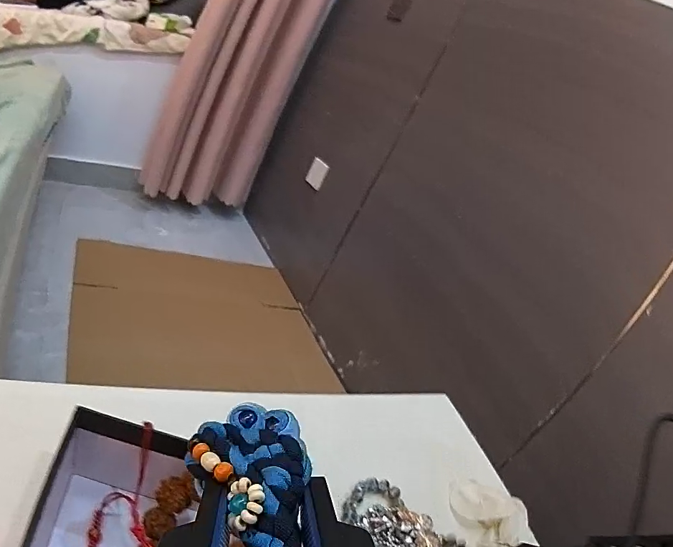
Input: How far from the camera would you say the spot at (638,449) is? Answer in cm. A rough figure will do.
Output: 52 centimeters
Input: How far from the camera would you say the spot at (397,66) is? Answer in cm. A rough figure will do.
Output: 115 centimeters
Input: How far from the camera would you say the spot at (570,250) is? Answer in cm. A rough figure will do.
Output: 70 centimeters
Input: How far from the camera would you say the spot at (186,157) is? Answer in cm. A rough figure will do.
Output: 145 centimeters
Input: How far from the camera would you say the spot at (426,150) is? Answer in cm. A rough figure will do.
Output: 102 centimeters
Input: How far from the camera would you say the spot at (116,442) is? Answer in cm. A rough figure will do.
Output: 18 centimeters
